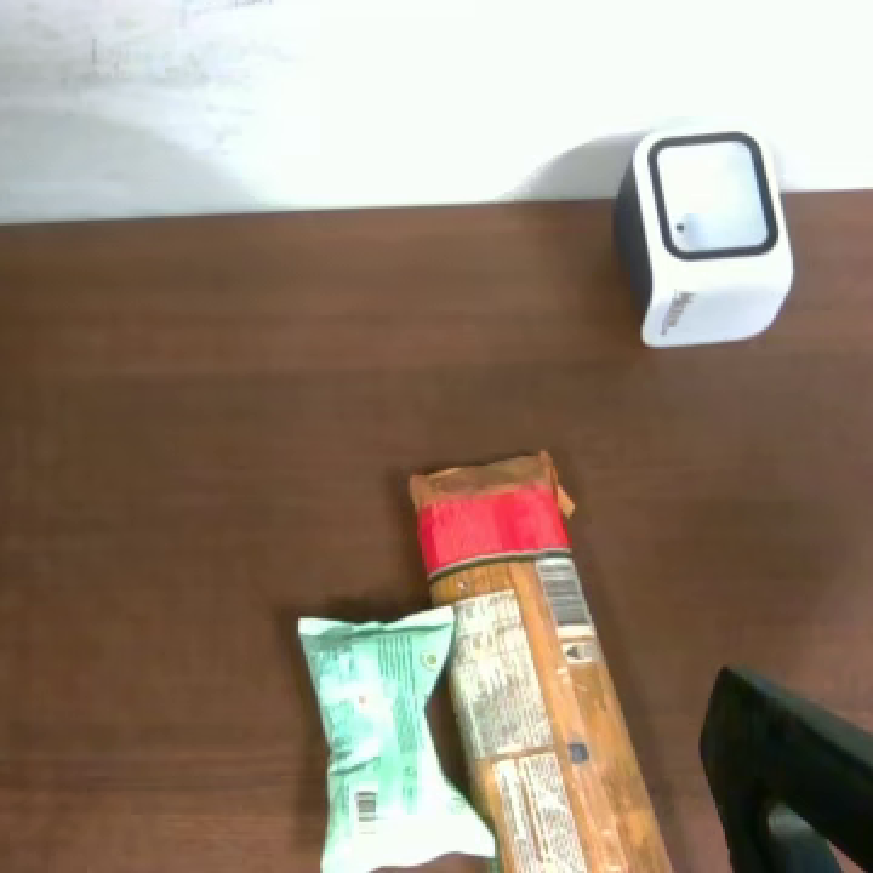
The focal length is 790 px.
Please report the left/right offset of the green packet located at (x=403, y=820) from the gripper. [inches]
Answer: 1.5 in to the right.
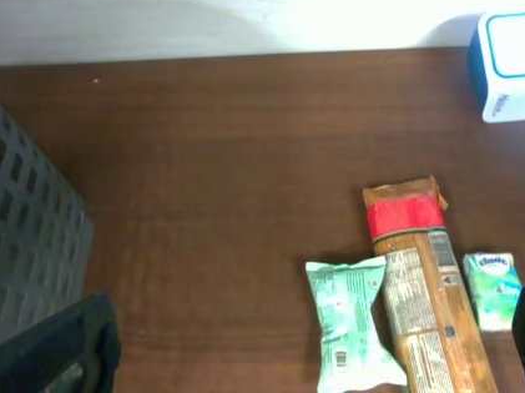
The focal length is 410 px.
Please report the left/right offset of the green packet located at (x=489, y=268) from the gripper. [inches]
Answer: 7.0 in to the right.
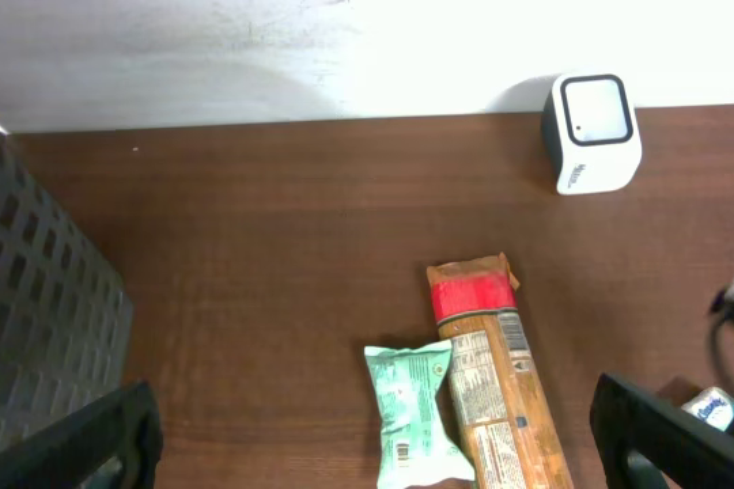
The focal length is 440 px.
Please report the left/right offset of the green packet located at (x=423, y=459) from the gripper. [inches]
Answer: 1.5 in to the right.
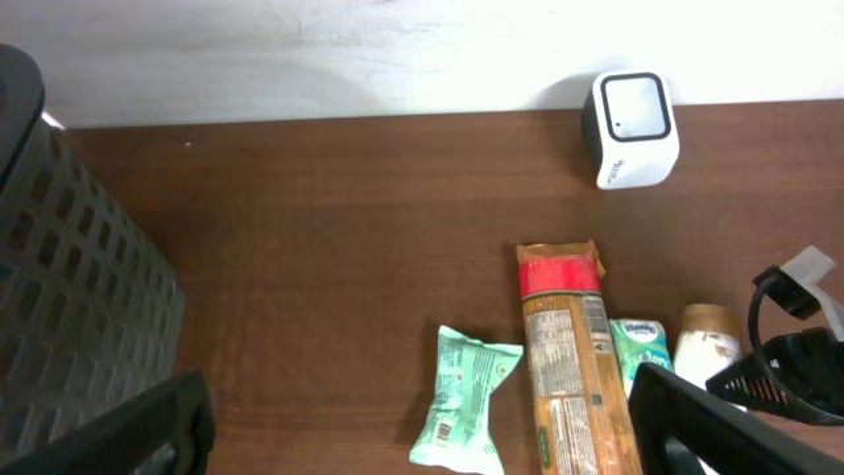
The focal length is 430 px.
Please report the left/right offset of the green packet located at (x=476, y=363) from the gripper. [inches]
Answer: 2.0 in to the right.
